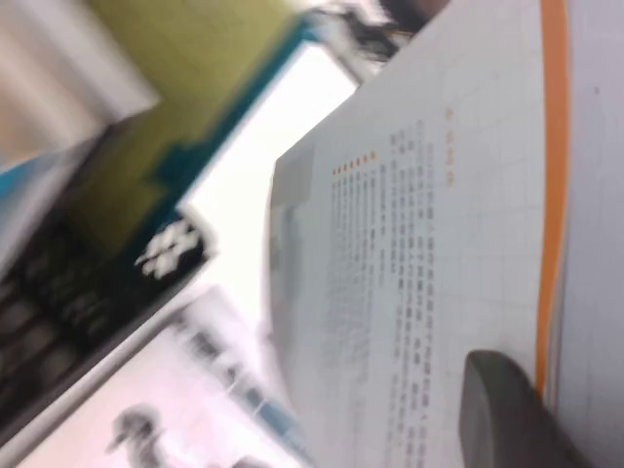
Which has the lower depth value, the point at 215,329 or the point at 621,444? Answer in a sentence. Looking at the point at 215,329 and the point at 621,444, what sits nearer the lens is the point at 621,444.
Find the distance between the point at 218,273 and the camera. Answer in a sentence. The point at 218,273 lies at roughly 63.3 cm from the camera.
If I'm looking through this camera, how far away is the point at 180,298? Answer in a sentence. The z-distance from the camera to the point at 180,298 is 49.3 cm.
